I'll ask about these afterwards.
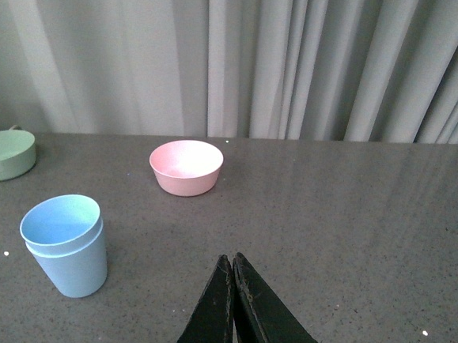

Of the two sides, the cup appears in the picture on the left.
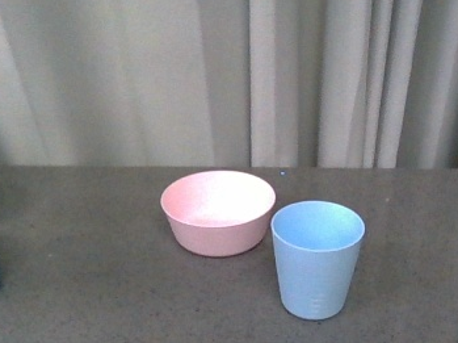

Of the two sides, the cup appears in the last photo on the right.
